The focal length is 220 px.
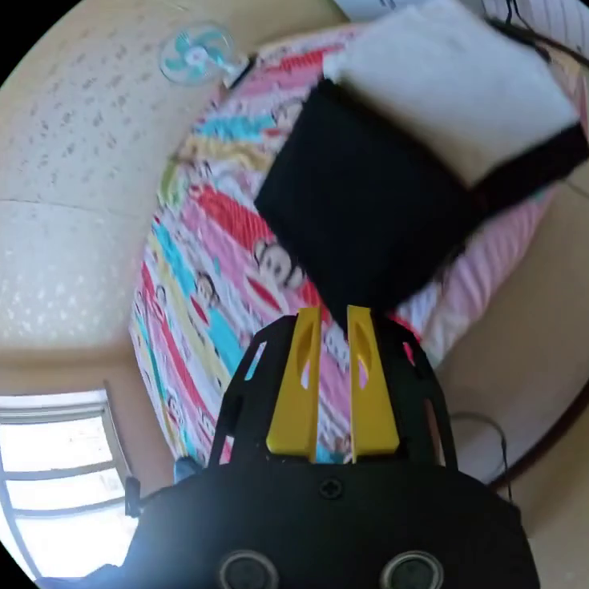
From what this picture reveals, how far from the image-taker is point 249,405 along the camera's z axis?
0.228 feet

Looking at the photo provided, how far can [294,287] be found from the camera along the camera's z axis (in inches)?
15.07

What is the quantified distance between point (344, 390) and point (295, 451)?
281mm

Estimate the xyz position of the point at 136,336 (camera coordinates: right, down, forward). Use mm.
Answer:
(-1033, 244, 1251)

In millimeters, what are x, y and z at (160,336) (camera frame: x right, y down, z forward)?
(-595, 173, 888)

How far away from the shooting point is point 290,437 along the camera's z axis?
0.192 feet

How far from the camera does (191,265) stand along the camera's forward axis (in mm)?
678

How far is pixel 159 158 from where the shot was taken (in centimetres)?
89.9

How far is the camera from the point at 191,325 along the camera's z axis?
0.665m

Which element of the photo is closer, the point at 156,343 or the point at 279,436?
the point at 279,436

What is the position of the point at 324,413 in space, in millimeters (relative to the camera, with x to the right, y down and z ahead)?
(45, 192, 325)

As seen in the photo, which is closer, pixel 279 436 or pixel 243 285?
pixel 279 436

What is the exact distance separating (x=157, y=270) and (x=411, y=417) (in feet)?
3.672

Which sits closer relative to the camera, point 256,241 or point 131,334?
point 256,241

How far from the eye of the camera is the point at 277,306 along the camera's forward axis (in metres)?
0.408

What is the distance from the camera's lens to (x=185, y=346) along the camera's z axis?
2.286ft

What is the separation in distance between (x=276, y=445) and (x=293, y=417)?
11 mm

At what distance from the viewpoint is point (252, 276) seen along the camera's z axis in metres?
0.461

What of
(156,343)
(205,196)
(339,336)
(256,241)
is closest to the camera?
(339,336)

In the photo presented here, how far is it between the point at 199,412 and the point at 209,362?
22.2cm

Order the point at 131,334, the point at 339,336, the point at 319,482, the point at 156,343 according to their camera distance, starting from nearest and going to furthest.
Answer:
the point at 319,482 → the point at 339,336 → the point at 156,343 → the point at 131,334

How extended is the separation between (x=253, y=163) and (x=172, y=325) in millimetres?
624

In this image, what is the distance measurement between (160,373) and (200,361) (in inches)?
18.55
